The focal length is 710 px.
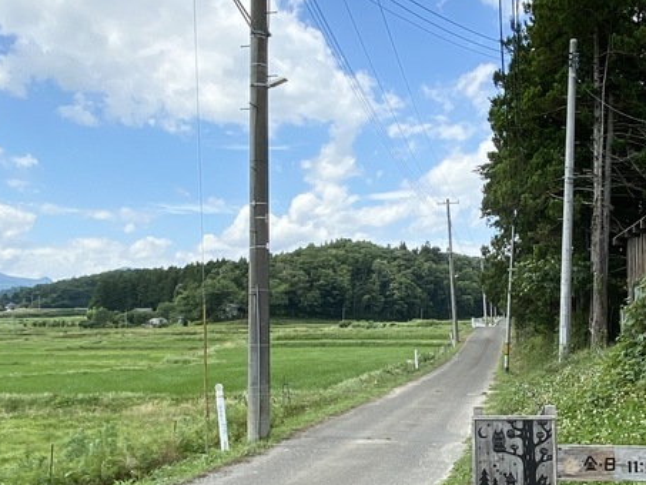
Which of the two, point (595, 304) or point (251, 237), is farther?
point (595, 304)

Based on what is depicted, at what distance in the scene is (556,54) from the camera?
2158 cm

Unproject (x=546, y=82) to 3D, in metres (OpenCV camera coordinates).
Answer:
(7.29, -5.17, 22.85)

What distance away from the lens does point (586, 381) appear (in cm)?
1237

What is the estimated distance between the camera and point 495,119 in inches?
1179

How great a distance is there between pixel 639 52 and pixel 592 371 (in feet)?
37.5

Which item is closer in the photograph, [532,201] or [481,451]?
[481,451]

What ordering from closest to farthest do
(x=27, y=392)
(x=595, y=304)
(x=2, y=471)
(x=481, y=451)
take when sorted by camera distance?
1. (x=481, y=451)
2. (x=2, y=471)
3. (x=595, y=304)
4. (x=27, y=392)

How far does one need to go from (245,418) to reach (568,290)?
30.1 feet

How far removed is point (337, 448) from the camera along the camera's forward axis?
1154 cm

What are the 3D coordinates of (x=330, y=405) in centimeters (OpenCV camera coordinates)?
(20, 413, 1762)

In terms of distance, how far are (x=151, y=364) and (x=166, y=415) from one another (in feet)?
74.6

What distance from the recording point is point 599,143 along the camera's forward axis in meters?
20.6

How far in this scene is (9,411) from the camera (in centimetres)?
2442

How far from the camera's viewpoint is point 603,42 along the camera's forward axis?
832 inches

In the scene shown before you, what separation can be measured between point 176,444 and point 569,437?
6.77m

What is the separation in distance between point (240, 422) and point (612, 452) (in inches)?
442

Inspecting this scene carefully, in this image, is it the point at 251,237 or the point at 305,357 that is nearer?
the point at 251,237

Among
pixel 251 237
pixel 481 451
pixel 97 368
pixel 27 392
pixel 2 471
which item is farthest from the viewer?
pixel 97 368

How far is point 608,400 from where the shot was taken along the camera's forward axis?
1028 centimetres

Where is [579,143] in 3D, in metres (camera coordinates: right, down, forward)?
(8.55, -3.29, 23.10)

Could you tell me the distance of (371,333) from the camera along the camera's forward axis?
250ft

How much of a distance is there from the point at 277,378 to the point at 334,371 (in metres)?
4.41
